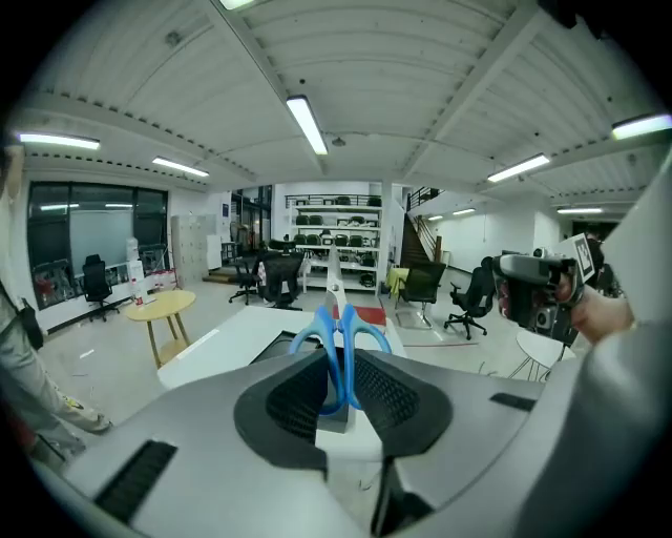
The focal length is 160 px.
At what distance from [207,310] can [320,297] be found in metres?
2.17

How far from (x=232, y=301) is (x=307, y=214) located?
2581 millimetres

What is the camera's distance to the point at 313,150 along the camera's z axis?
8.106 ft

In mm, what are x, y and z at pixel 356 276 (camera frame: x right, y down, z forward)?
(451, 132, 4180)

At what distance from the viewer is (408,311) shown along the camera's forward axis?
272.3cm

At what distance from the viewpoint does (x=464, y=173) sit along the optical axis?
2760 mm

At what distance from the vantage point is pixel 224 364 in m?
0.43

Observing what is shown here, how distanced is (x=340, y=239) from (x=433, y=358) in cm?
277.5

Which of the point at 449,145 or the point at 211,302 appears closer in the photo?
the point at 449,145

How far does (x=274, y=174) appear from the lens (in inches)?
143.16

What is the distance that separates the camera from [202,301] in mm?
2587

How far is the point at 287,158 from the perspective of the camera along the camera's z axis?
2.90 m

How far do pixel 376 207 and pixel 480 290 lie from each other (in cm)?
241.8

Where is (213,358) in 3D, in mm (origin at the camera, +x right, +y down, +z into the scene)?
(-458, 317, 445)

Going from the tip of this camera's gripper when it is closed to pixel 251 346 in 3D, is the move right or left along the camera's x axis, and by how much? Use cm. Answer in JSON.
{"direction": "left", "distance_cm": 35.3}

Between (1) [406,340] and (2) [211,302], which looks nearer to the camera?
(1) [406,340]

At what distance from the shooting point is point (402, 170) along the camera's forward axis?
3.26 meters

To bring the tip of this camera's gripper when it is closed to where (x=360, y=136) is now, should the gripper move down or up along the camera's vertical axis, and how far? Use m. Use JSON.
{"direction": "up", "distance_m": 2.106}

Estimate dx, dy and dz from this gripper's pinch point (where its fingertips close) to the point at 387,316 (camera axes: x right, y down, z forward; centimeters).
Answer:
(80.9, 70.5, 245.3)

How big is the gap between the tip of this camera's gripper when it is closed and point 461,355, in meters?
2.28

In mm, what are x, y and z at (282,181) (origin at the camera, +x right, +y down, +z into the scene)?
(-1488, -2393, 3721)

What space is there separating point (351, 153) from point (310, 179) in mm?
1311

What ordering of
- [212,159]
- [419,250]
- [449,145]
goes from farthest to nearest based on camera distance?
[419,250], [212,159], [449,145]

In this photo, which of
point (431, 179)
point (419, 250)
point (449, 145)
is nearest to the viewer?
point (449, 145)

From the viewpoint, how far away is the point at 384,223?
3.51 meters

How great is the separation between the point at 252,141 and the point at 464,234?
709.3cm
